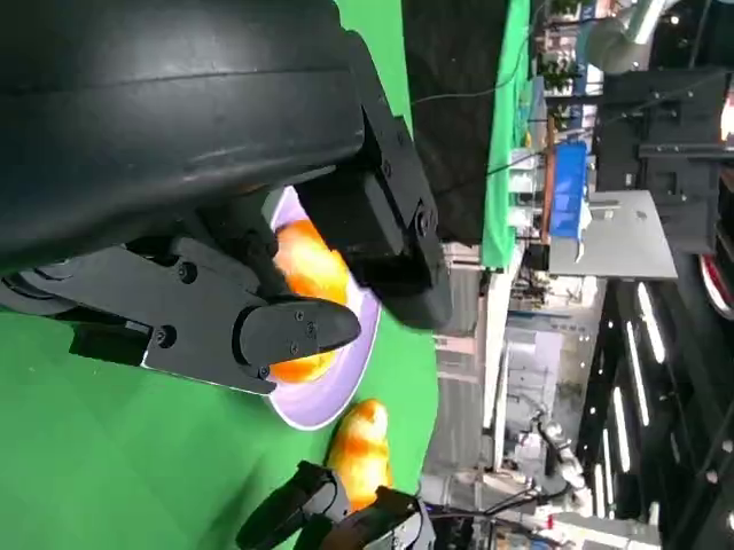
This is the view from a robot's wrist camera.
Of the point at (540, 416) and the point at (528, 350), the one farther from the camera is the point at (528, 350).
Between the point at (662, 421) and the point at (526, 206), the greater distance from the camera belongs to the point at (662, 421).
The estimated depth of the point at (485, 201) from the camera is 3.6 ft.
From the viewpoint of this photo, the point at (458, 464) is 8.9 ft away.
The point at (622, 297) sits 16.8 ft from the camera.
